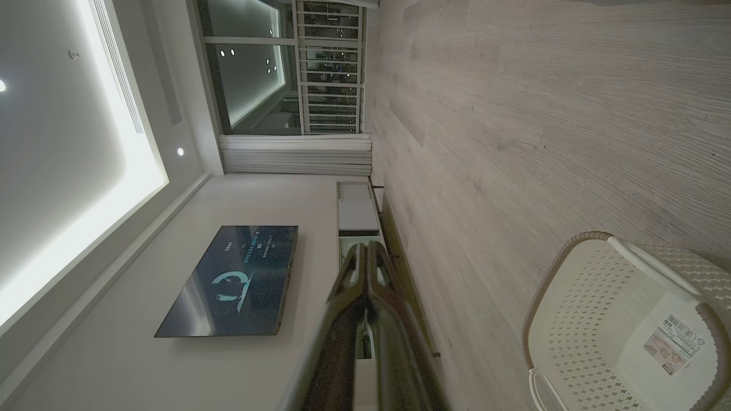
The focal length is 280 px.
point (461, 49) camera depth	1.14 metres
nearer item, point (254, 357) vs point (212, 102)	point (254, 357)
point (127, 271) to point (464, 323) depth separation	1.21 metres
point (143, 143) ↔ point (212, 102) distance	1.20 metres
